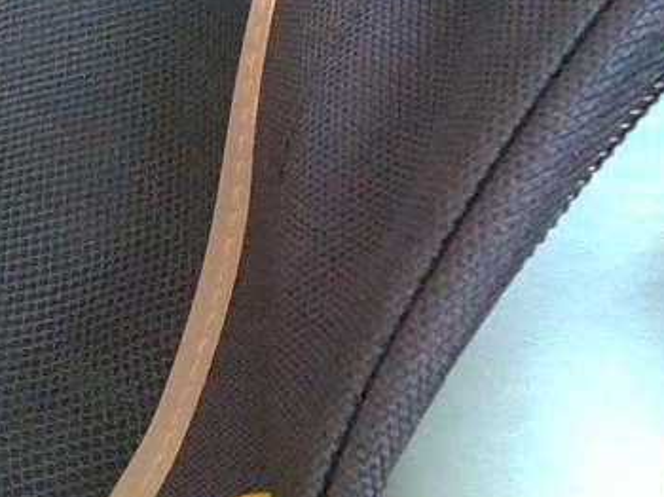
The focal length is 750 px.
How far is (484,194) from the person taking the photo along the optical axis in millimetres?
68

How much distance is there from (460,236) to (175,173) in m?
0.08

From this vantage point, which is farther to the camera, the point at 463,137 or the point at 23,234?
the point at 23,234

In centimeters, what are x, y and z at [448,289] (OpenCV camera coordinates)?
(1.0, 0.4, 6.8)

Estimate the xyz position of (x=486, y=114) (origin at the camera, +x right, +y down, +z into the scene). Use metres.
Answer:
(0.014, -0.012, 0.071)

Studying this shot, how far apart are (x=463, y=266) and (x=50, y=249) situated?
0.09 m

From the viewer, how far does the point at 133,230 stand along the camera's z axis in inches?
5.25

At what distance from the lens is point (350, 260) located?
0.283 feet

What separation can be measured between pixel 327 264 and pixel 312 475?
2.7 cm

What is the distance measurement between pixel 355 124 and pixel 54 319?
6.9 centimetres

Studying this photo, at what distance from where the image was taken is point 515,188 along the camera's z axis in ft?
0.22

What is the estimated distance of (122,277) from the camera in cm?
13.1

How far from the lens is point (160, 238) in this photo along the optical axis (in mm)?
133

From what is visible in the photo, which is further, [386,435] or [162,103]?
[162,103]

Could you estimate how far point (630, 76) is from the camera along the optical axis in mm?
69

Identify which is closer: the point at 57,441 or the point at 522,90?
the point at 522,90

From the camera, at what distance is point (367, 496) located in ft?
0.22
